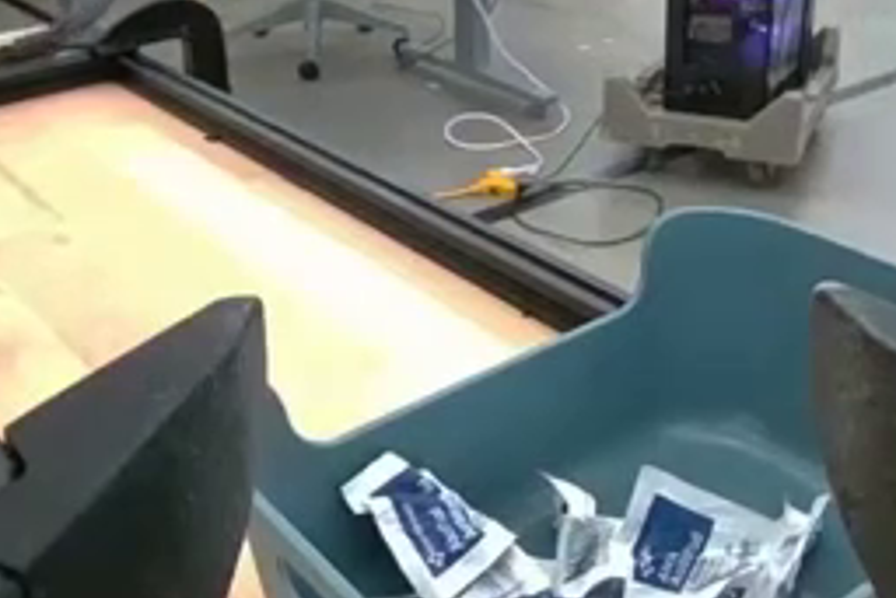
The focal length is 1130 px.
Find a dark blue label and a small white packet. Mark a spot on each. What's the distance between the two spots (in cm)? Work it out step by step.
Dark blue label: at (677, 526), depth ≈ 30.0 cm
Small white packet: at (442, 536), depth ≈ 30.2 cm
Gap in the image plane ≈ 6.3 cm
Depth gap = 30.2 - 30.0 = 0.2 cm
Straight-line distance = √(gap in the image plane² + depth gap²) = √(6.3² + 0.2²) = 6.3 cm
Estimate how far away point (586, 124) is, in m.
3.318
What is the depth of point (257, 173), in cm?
62.3
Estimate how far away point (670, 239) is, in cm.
36.7
